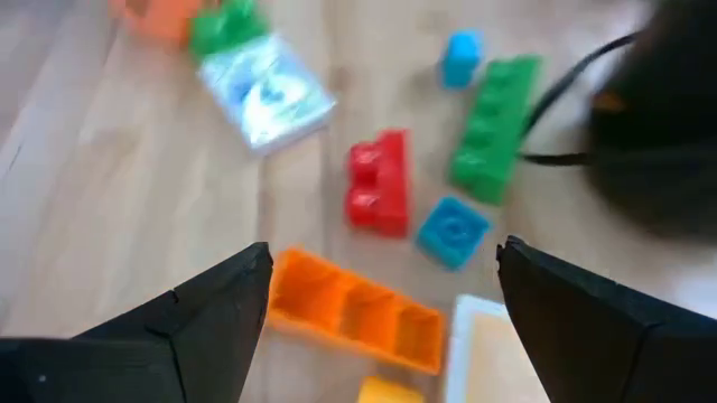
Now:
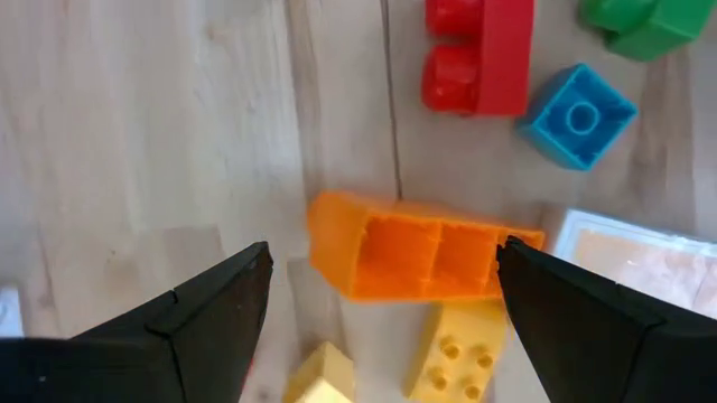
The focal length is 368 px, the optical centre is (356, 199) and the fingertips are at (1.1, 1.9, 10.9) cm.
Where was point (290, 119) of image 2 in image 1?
[251, 235]
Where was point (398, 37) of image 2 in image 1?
[331, 186]
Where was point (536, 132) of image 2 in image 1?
[425, 235]
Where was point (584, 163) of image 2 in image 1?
[462, 257]
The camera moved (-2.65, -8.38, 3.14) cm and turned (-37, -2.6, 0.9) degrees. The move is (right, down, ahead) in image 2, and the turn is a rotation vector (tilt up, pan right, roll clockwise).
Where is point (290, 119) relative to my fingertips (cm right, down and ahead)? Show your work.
In image 1: (251, 235)
Lens distortion: small
Without the rotation = (251, 235) rotated by (37, 2.6, -0.9) degrees = (252, -23)
Shift in y = -23 - 119 = -142 px
Pixels from centre = -23 - 199 = -222 px
Depth = (focal length * move down - pixels from centre * move ahead) / shift = (368 * (-8.38) - (-222) * 3.14) / (-142) = (-3083.84 - (-697.08)) / (-142) = -2386.76 / (-142) = 16.8 cm
Right of the camera = (x - centre x) * depth / focal length = (290 - 356) * 16.8 / 368 = -3.0 cm
Down from the camera = (y - centre y) * depth / focal length = (119 - 199) * 16.8 / 368 = -3.7 cm
From the fingertips = (right, down, depth) - fingertips = (-3.0, -3.7, 16.8) - (1.1, 1.9, 10.9) = (-4.1, -5.6, 5.9) cm
Would the fingertips close on that exact spot? no
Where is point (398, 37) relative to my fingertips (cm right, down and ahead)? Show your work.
In image 1: (331, 186)
Lens distortion: small
Without the rotation = (331, 186) rotated by (37, 2.6, -0.9) degrees = (341, -98)
Shift in y = -98 - 37 = -135 px
Pixels from centre = -98 - 199 = -297 px
Depth = (focal length * move down - pixels from centre * move ahead) / shift = (368 * (-8.38) - (-297) * 3.14) / (-135) = (-3083.84 - (-932.58)) / (-135) = -2151.26 / (-135) = 15.9 cm
Right of the camera = (x - centre x) * depth / focal length = (398 - 356) * 15.9 / 368 = 1.8 cm
Down from the camera = (y - centre y) * depth / focal length = (37 - 199) * 15.9 / 368 = -7.0 cm
From the fingertips = (right, down, depth) - fingertips = (1.8, -7.0, 15.9) - (1.1, 1.9, 10.9) = (0.7, -8.9, 5.0) cm
Would the fingertips close on that exact spot? no
